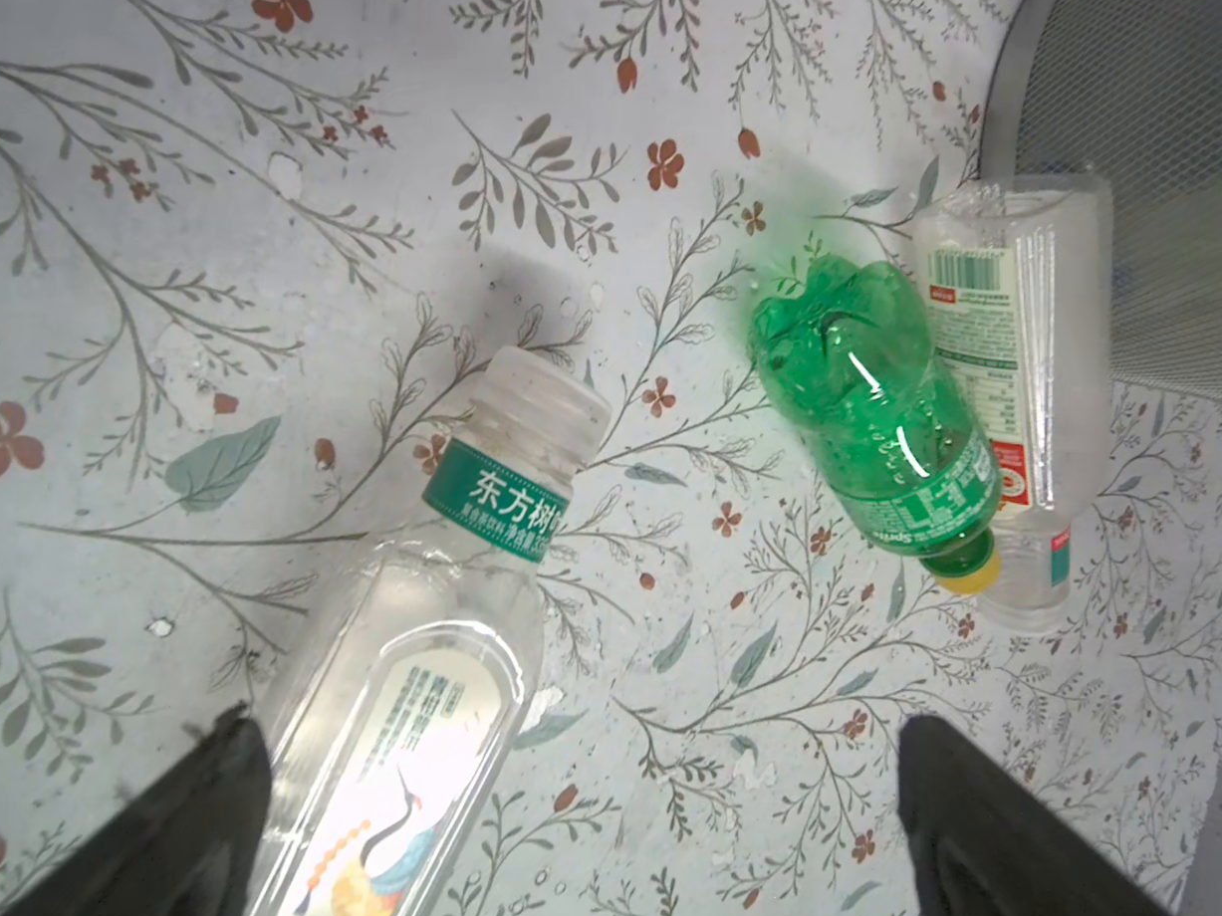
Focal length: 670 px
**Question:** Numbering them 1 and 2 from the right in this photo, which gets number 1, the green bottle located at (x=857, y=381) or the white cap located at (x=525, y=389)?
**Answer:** the green bottle

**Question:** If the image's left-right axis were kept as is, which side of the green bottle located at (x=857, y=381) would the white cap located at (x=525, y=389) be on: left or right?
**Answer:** left

